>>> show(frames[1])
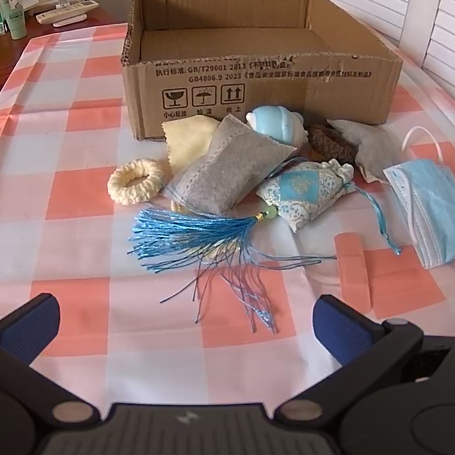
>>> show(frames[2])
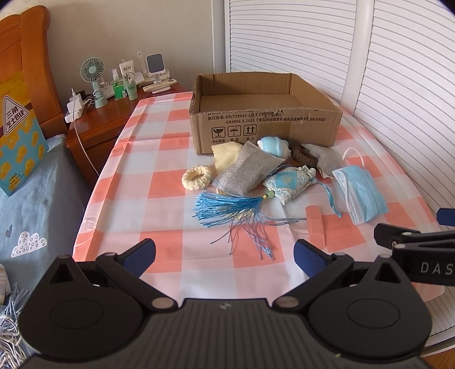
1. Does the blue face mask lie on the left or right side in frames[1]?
right
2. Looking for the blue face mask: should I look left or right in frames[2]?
right
